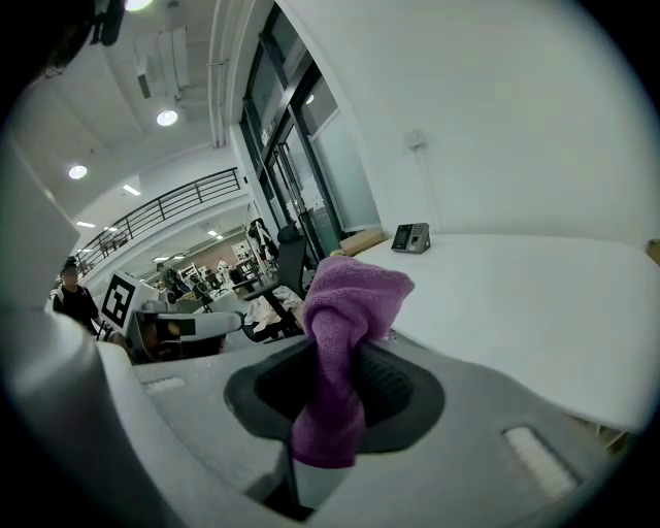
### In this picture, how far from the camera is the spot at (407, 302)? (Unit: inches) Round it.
Looks like 14 inches.

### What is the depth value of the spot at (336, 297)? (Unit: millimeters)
Roughly 99 millimeters from the viewpoint.

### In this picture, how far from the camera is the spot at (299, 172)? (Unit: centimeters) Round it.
The spot at (299, 172) sits about 224 centimeters away.

